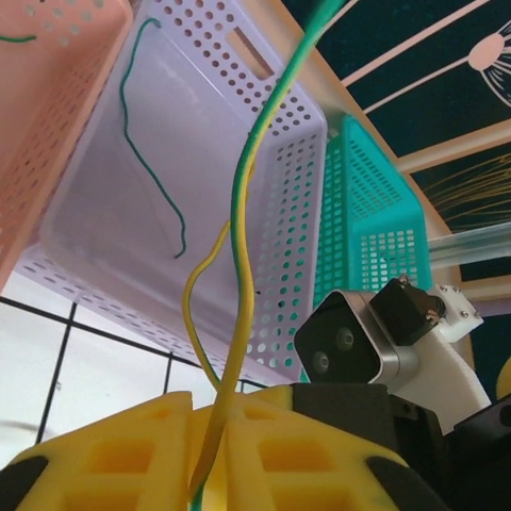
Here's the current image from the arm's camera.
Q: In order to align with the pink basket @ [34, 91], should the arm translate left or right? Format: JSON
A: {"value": "left"}
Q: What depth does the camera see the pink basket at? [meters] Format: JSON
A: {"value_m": 0.315}
